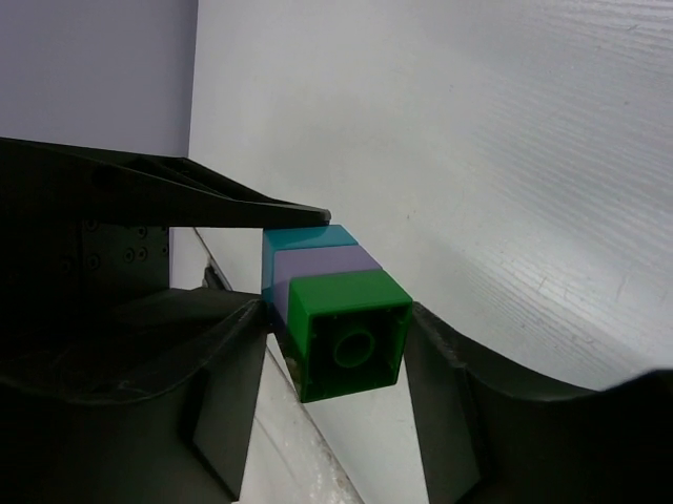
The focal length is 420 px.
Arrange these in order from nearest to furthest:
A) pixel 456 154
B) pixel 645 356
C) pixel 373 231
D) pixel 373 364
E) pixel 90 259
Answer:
pixel 373 364 → pixel 90 259 → pixel 645 356 → pixel 456 154 → pixel 373 231

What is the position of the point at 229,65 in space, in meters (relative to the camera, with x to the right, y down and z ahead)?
(-0.131, -0.234, 0.522)

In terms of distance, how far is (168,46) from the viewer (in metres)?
0.635

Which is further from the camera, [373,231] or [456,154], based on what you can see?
[373,231]

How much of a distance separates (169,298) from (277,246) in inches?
2.44

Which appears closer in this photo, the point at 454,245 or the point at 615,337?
the point at 615,337

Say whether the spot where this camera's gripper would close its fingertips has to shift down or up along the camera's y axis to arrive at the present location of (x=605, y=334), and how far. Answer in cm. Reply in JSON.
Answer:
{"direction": "down", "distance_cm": 1.9}

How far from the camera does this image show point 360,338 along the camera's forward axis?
0.399 feet

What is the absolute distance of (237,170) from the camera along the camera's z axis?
1.768 ft

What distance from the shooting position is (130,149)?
0.686 meters

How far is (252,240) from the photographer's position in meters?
0.522

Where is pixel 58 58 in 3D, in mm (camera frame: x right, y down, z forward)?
(-384, -269, 572)

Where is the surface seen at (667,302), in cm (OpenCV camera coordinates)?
(14.1, 2.2, 17.2)

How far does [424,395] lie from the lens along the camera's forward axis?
11.2 cm

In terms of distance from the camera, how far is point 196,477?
0.260 ft

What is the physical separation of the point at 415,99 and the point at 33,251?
232mm

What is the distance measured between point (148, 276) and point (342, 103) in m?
0.225

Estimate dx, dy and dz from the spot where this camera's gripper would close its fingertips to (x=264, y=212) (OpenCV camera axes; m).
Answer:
(-0.025, -0.035, 0.002)

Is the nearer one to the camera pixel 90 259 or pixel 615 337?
pixel 90 259

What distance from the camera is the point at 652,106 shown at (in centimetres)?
16.9

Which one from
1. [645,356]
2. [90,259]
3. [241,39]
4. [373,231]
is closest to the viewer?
[90,259]

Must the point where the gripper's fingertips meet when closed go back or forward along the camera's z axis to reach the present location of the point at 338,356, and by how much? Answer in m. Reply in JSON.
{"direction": "back", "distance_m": 0.031}

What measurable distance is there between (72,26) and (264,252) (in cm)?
61.0

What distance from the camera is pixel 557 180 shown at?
20.4cm

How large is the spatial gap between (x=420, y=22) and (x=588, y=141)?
0.137 metres

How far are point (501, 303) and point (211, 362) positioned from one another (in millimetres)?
193

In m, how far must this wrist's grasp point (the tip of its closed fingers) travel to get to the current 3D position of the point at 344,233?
0.028
